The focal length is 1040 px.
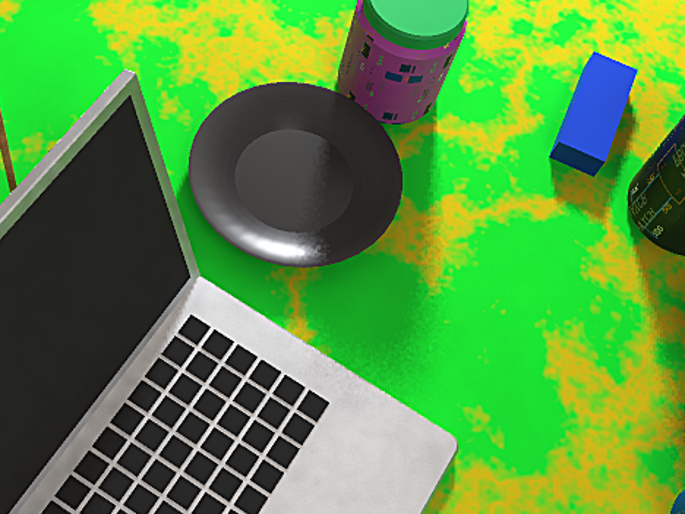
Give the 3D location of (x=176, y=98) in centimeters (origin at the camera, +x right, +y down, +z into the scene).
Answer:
(-12.8, -12.1, 79.4)

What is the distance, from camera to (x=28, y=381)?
22.83 inches

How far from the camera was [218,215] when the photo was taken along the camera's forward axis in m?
0.738

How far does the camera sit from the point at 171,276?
682 millimetres

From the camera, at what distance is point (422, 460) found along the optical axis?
2.248ft

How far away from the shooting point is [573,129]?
81.6 centimetres

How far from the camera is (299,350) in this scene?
2.313 ft

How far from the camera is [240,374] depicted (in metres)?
0.690

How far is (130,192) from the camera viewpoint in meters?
0.599

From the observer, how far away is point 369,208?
2.512 ft
